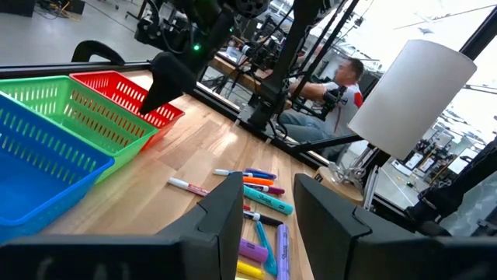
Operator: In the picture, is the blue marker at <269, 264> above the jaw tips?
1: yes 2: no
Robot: 2
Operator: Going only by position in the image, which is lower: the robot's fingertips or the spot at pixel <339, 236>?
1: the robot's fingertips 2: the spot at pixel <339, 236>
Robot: 2
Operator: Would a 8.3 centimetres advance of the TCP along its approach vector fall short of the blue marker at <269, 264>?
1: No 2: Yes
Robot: 2
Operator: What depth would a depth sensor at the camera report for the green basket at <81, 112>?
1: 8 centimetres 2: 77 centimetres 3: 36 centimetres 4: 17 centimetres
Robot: 3
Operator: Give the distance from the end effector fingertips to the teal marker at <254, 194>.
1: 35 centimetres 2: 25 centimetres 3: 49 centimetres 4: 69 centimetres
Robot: 1
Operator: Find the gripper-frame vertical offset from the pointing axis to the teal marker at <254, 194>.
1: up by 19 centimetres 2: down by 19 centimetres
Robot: 2
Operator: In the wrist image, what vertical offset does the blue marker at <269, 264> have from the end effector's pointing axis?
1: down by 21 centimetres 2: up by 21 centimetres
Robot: 1
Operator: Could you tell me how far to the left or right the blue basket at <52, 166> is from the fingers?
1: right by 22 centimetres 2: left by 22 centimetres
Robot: 2
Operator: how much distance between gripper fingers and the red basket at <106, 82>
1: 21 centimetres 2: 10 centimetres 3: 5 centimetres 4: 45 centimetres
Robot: 4
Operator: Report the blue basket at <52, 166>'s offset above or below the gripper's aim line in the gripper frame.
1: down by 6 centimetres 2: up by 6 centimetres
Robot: 1
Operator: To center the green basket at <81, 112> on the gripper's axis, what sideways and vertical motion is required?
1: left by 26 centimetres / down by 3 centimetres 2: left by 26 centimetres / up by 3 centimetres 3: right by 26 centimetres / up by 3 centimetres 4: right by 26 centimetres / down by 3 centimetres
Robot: 1
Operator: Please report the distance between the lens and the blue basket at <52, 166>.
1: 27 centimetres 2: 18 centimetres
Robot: 1
